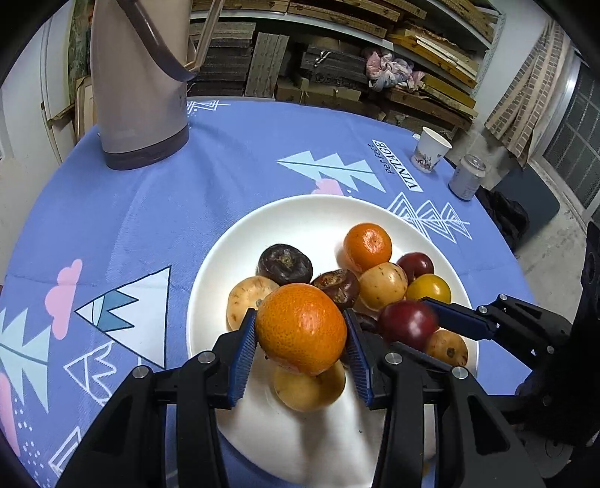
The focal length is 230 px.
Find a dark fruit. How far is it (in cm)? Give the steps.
Pixel: (282, 263)
Endpoints: (262, 253), (311, 278)
Apparent span = √((311 − 262)² + (278 − 253)²) = 55 px
Actual span ≈ 4.3 cm
Depth = focal length × actual span / apparent span = 230 × 4.3 / 55 = 18.0 cm
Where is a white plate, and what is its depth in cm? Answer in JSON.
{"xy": [330, 446], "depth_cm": 12.1}
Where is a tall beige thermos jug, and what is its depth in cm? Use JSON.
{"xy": [140, 133], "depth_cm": 22.4}
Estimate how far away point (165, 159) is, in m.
0.28
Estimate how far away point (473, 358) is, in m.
0.16
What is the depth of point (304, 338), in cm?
9.2
